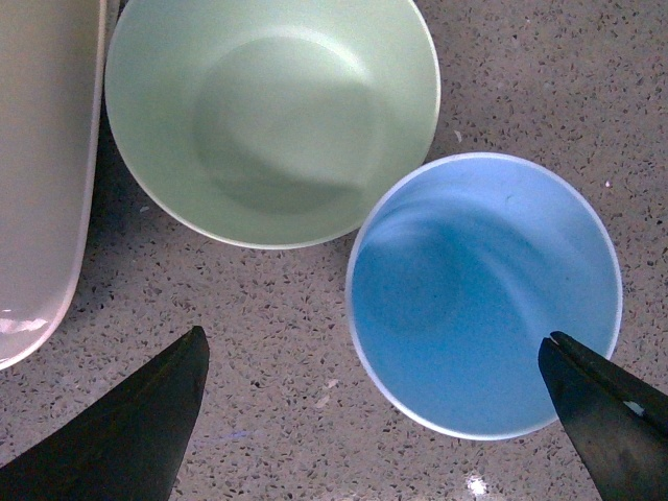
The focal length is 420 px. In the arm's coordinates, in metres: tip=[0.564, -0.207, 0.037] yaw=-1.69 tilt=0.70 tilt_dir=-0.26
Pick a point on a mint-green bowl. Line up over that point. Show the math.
Mint-green bowl: pixel (267, 117)
Where the gripper would land: (364, 343)
Offset right in the image ≈ -0.031 m
Offset up in the image ≈ 0.097 m
Image right, in the arm's axes = (cos(yaw), sin(yaw)) = (cos(-1.69), sin(-1.69)) = (-0.119, -0.993)
Image up, in the arm's axes = (-sin(yaw), cos(yaw)) = (0.993, -0.119)
Move = offset right × image right + offset up × image up = -0.031 × (-0.119, -0.993) + 0.097 × (0.993, -0.119) = (0.100, 0.019) m
Goal = tip + move = (0.564, -0.207) + (0.100, 0.019) = (0.664, -0.188) m
Distance to move = √(0.100² + 0.019²) = 0.102 m
Lined up before the move (within 0.02 m)? 0.102 ≥ 0.02, so no
